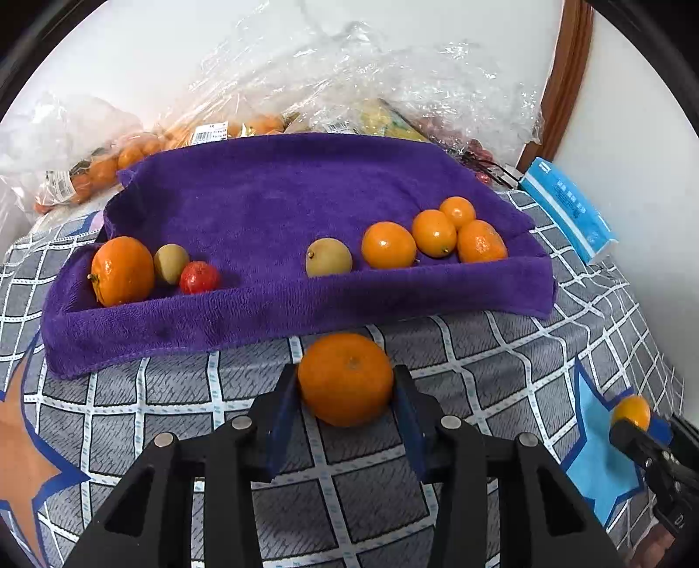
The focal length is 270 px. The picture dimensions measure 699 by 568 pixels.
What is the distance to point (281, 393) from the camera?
93mm

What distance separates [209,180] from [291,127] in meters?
0.127

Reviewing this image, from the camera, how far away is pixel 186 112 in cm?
23.6

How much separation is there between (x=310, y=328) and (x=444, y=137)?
317 millimetres

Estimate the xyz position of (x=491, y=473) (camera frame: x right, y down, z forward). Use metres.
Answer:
(0.046, 0.053, 0.062)

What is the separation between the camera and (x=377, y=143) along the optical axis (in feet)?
0.837

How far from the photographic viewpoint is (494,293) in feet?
0.511

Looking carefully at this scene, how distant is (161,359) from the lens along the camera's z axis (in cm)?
11.4

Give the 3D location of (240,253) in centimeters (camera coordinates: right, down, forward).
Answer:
(-6.9, -3.3, 16.5)

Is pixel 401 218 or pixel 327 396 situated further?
pixel 401 218

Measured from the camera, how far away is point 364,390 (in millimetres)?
98

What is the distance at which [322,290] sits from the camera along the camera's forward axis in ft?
0.380

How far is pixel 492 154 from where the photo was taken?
12.68 inches

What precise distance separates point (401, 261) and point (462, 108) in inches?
10.86

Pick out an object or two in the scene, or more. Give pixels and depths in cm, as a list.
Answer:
- purple towel tray [271,306]: 11.3 cm
- large orange [346,378]: 9.8 cm
- red fruit [200,278]: 12.6 cm

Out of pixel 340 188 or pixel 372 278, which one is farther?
pixel 340 188

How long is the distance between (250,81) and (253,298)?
1.031ft

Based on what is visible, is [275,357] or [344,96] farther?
[344,96]
